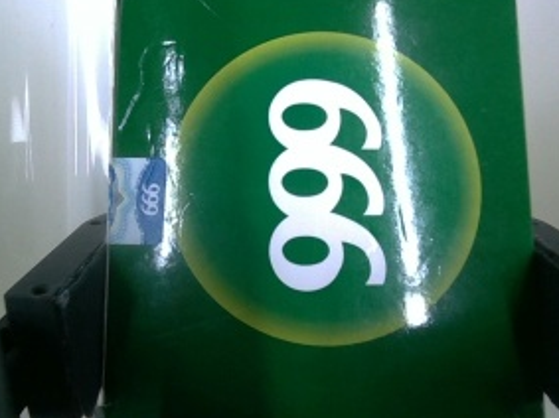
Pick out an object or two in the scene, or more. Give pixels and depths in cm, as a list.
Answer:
- green box [320,209]: 7.8 cm

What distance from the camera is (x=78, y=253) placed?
2.93 inches

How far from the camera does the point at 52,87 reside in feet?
0.590

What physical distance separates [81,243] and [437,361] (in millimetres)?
68

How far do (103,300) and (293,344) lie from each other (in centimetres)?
3.5

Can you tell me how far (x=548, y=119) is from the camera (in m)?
0.230

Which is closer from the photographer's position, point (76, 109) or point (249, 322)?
point (249, 322)

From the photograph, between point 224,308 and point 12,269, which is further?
point 12,269

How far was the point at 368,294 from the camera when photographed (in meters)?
0.077

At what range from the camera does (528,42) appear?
22.7 centimetres

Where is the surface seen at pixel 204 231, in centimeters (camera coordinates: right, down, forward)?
(-1.3, 0.4, 7.7)

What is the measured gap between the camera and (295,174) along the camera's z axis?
0.078 metres

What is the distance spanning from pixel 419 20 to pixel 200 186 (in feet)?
0.168

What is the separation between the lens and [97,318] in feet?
0.243

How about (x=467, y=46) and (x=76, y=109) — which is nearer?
(x=467, y=46)

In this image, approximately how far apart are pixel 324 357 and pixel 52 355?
0.146ft

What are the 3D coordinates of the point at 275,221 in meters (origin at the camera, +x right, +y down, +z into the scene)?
(-0.001, 0.002, 0.077)

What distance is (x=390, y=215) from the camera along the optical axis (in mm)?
78
